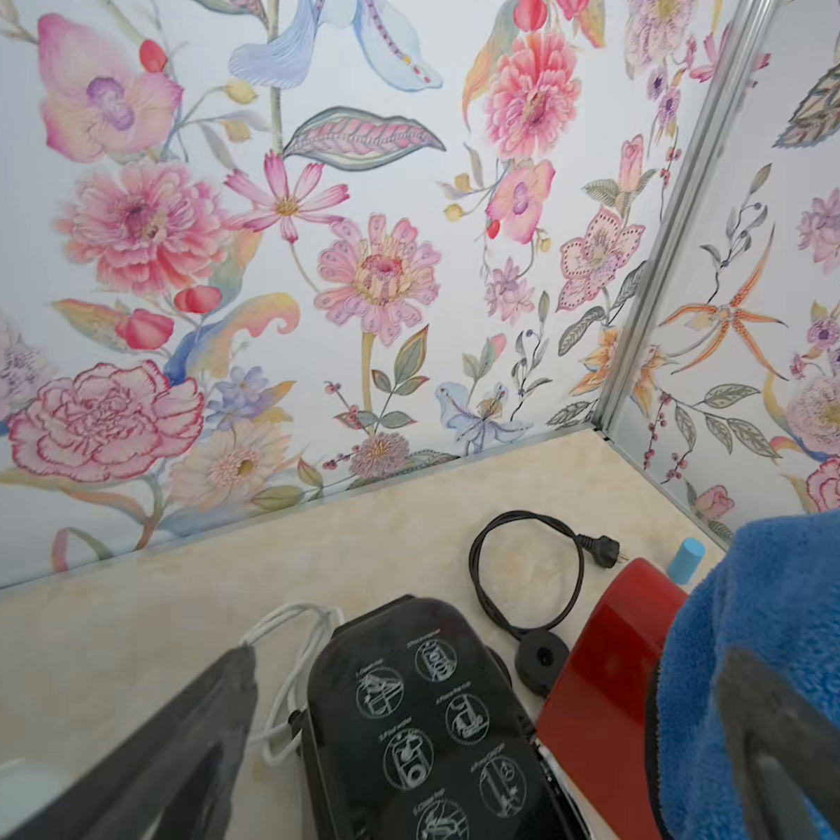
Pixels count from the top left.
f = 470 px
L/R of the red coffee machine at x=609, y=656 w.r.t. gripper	right
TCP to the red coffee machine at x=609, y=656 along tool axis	19 centimetres
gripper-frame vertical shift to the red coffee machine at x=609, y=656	down 25 centimetres
